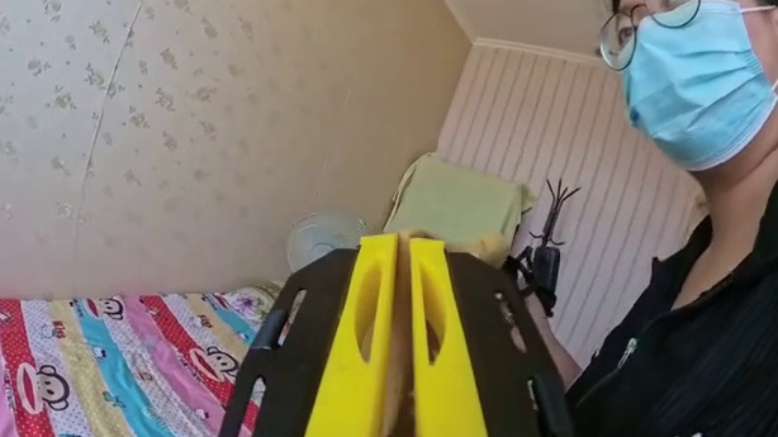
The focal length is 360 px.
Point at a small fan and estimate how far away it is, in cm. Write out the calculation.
Pixel: (311, 238)
Edge pixels: (287, 248), (363, 220)
Apparent size = √((363 − 287)² + (248 − 220)²) = 81 px
True size ≈ 35.6 cm
Distance from the camera = focal length × true size ÷ apparent size = 360 × 35.6 ÷ 81 = 158.2 cm
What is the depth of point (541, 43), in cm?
248.7
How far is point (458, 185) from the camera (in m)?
2.475
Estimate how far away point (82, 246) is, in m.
0.985
